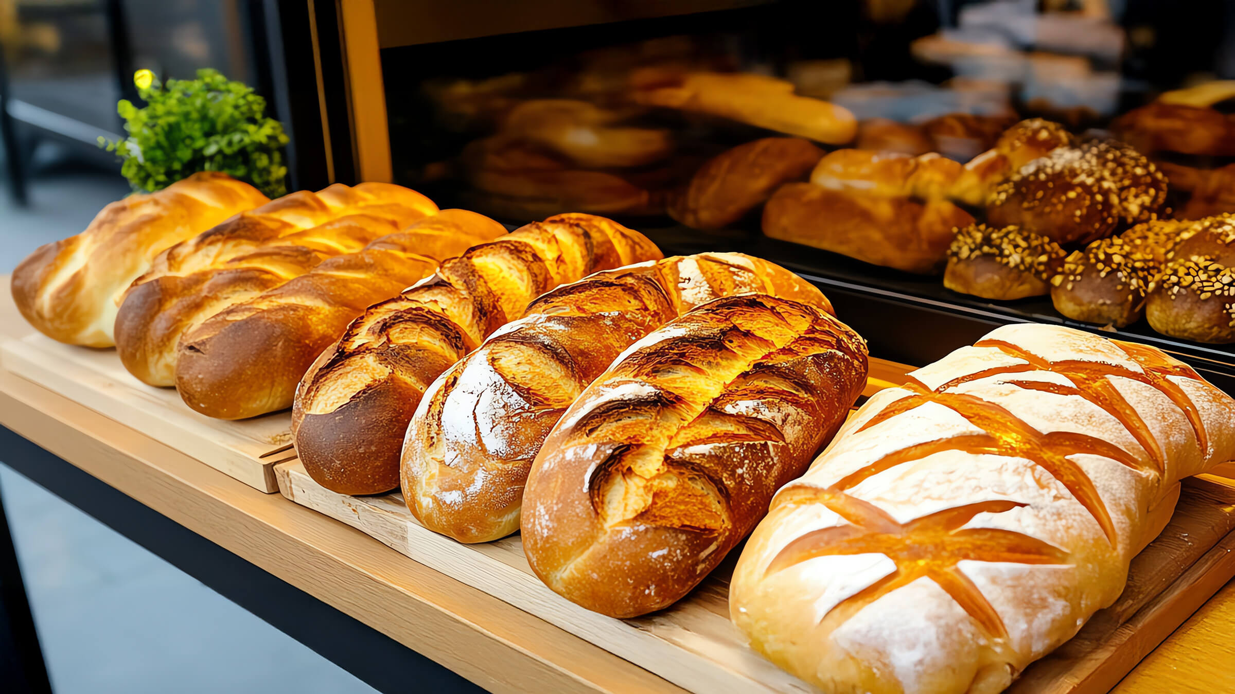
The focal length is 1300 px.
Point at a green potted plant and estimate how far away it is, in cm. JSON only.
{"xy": [200, 134], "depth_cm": 113.0}
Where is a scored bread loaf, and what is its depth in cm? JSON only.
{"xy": [545, 379], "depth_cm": 67.2}
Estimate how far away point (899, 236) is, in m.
0.867
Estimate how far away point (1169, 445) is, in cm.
59.8
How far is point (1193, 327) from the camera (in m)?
0.737
